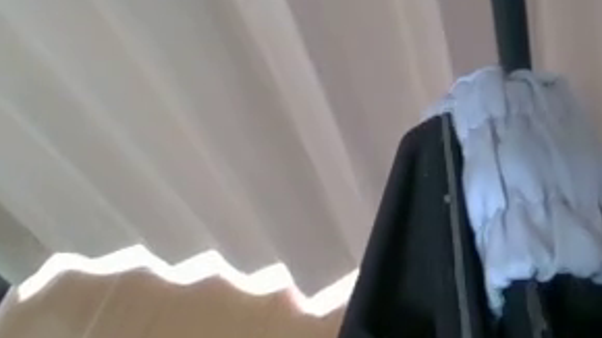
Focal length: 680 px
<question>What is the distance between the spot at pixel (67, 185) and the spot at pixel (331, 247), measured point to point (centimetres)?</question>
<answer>47.2 centimetres</answer>
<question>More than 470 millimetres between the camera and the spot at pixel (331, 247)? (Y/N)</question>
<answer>Y</answer>
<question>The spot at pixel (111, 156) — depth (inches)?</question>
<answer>43.7 inches.</answer>
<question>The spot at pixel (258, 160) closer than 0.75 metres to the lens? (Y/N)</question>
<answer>N</answer>
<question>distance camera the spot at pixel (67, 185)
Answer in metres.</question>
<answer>The spot at pixel (67, 185) sits about 1.252 metres away.</answer>
